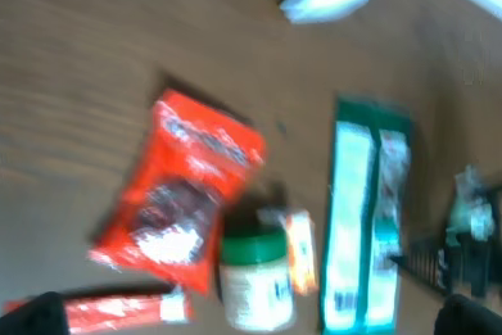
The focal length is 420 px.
Q1. Can you tell me whether the red bag seen at 200,161 or the light green packet is closer to the camera? Reply in plain English.
A1. The red bag is in front.

Q2. How much jaw opening does the white label seen at 258,295 require? Reply in plain English.
A2. Around 63 millimeters across.

Q3. What's the range from the camera to the white label seen at 258,295? Reply in plain English.
A3. Maybe 371 millimeters.

